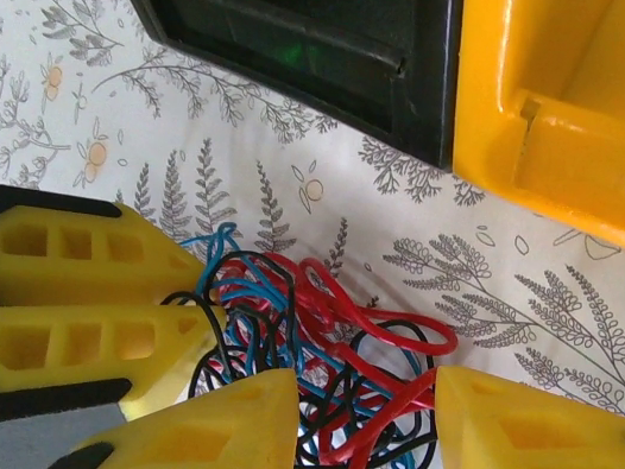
(1) Which direction, right or left, would a robot push the black bin located at (x=359, y=37) to get it to the yellow bin located at (x=597, y=116)? Return JSON.
Solution: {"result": "right"}
(2) Which way, up or down in the image, would the black bin located at (x=359, y=37) have to slide to end up at the yellow bin located at (x=597, y=116)? Return JSON.
Solution: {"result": "down"}
